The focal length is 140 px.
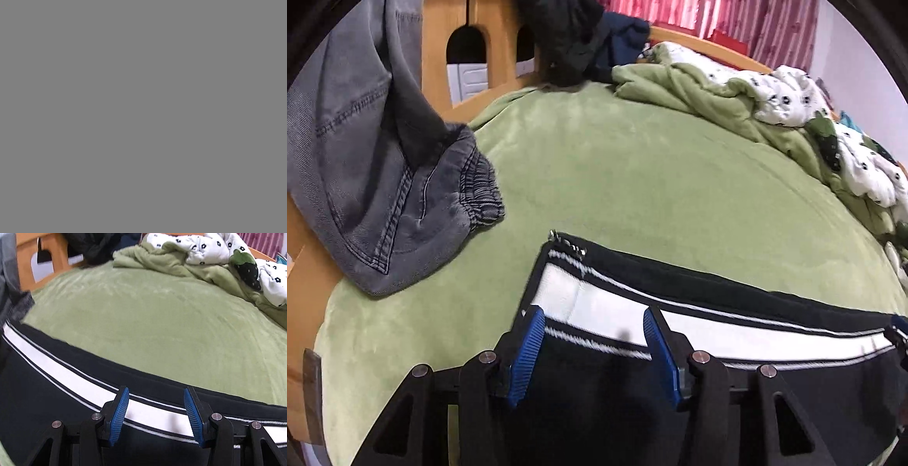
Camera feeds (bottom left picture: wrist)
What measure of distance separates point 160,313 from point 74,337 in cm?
21.2

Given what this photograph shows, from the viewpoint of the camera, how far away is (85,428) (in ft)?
0.209

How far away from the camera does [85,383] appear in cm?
19.7

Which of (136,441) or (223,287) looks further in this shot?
(223,287)

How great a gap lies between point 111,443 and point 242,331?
386 mm

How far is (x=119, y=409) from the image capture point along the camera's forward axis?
0.285 ft

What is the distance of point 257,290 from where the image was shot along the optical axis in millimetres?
390

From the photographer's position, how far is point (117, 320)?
32.1cm

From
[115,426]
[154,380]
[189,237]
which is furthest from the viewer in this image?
[189,237]

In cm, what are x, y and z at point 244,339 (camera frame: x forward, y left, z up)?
(28.1, -25.0, 2.7)

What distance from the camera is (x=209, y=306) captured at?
1.240ft

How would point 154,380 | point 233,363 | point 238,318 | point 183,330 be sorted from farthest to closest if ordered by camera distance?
point 238,318
point 183,330
point 233,363
point 154,380

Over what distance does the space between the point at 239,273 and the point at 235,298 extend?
4.80 inches

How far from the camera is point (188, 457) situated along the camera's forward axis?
124 millimetres

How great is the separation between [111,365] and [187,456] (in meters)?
0.172

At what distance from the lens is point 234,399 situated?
163 millimetres

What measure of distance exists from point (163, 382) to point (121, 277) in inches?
20.78

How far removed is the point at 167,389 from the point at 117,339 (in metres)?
0.147

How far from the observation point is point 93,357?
0.228m

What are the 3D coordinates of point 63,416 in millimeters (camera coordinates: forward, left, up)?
(160, 118, -94)

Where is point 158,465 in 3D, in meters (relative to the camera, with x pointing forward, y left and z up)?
(0.122, -0.013, -0.137)

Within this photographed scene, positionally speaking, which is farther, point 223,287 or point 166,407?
point 223,287

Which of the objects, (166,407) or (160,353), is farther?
(160,353)
